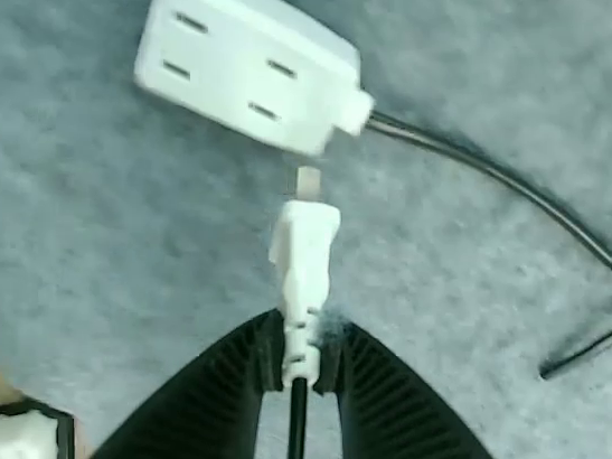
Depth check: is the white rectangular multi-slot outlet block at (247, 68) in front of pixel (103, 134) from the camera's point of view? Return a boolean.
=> True
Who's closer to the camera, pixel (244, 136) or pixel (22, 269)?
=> Pixel (244, 136)
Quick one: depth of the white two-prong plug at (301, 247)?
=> Approximately 12.7 cm
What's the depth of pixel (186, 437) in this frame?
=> Approximately 8.7 cm
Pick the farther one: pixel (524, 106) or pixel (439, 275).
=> Pixel (439, 275)
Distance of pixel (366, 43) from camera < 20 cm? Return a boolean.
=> True
